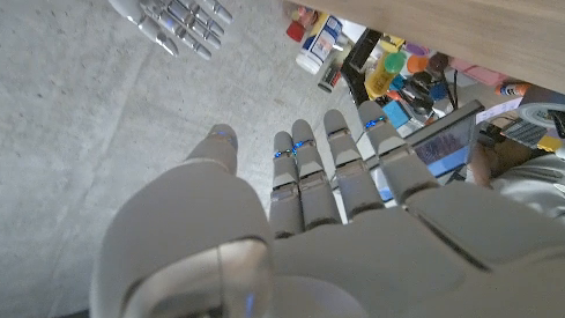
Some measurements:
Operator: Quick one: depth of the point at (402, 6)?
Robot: About 463mm.
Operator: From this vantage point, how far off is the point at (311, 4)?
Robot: About 678mm.
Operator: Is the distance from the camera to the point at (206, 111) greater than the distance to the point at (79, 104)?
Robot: Yes.
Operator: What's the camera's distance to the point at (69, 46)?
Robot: About 662mm.
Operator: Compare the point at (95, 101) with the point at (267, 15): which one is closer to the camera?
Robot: The point at (95, 101).
